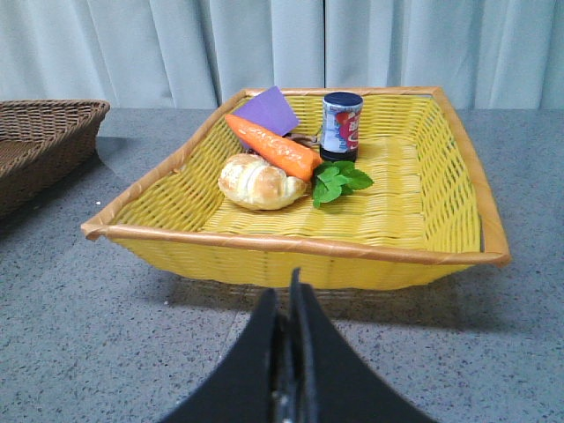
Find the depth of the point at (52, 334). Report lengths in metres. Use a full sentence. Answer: The camera is separated from the point at (52, 334) by 0.337 m.
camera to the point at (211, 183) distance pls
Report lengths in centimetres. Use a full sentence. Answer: The point at (211, 183) appears at a camera distance of 48.2 cm.
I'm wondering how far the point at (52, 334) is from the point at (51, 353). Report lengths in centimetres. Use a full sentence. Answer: The straight-line distance between the point at (51, 353) and the point at (52, 334) is 2.1 cm.
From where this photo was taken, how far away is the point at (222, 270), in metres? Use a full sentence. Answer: Along the camera's viewing axis, the point at (222, 270) is 0.328 m out.
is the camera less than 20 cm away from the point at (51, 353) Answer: no
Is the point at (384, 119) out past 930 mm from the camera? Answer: no
